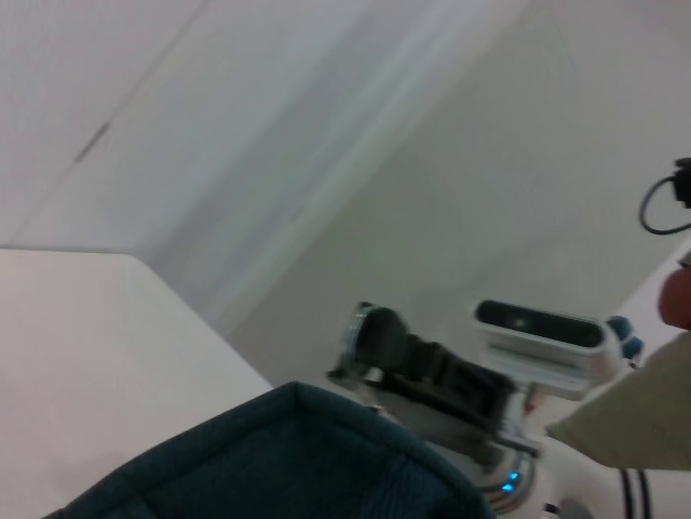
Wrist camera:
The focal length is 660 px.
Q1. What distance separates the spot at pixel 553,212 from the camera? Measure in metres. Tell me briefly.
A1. Somewhere near 1.50 m.

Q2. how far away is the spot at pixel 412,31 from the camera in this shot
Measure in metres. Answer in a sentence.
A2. The depth is 0.98 m.

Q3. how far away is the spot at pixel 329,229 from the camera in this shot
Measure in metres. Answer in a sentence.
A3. It's roughly 1.50 m from the lens.

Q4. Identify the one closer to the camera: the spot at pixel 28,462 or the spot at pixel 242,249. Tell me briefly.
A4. Looks like the spot at pixel 28,462.

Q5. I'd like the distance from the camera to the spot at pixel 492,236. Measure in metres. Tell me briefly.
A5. Roughly 1.51 m from the viewpoint.

